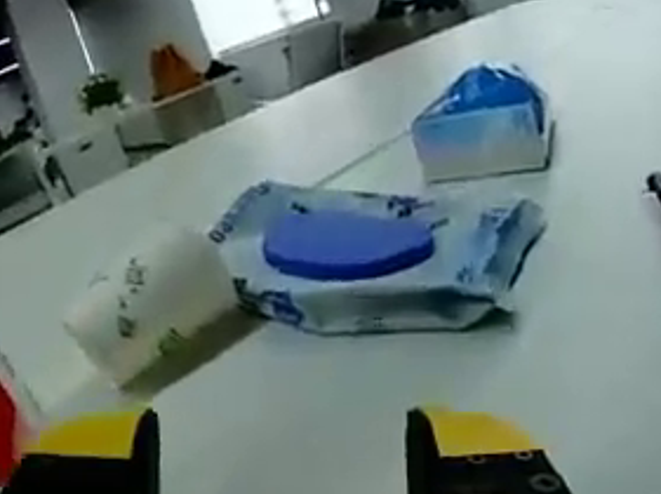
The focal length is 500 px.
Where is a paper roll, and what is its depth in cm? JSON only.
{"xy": [165, 290], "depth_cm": 25.2}
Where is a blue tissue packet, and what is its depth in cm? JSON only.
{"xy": [452, 288], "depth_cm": 21.0}
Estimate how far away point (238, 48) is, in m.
4.609
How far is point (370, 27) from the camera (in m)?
2.823
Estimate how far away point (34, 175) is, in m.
2.799
